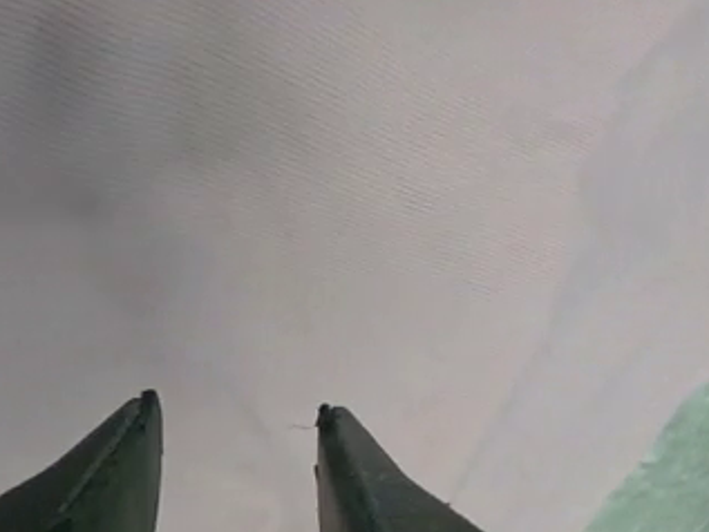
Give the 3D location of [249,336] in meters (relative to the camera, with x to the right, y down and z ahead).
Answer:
(-0.030, 0.020, 0.246)

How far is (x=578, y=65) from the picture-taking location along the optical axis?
268 mm

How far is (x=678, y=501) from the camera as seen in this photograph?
0.50 meters

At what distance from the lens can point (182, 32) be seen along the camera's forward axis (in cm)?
18.9

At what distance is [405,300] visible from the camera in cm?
27.7

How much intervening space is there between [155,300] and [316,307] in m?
0.05

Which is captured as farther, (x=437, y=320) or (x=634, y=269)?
(x=634, y=269)

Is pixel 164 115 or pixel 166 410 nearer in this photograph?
pixel 164 115

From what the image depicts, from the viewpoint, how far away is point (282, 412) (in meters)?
0.27

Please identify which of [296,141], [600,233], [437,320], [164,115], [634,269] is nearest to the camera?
[164,115]

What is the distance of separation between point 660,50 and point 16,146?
0.662 feet

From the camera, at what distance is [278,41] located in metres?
0.20

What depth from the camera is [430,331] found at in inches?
11.48

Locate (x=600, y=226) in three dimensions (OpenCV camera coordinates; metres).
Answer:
(0.085, -0.013, 0.317)

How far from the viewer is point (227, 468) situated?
0.27 meters

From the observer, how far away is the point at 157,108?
0.19 meters

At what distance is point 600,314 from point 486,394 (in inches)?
2.24

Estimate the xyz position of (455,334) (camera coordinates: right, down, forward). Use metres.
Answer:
(0.033, 0.023, 0.300)

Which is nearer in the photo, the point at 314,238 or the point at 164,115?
the point at 164,115

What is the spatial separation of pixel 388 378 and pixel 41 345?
0.12 meters

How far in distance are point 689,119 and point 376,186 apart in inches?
5.22

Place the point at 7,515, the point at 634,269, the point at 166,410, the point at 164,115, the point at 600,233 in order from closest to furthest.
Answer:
the point at 7,515
the point at 164,115
the point at 166,410
the point at 600,233
the point at 634,269
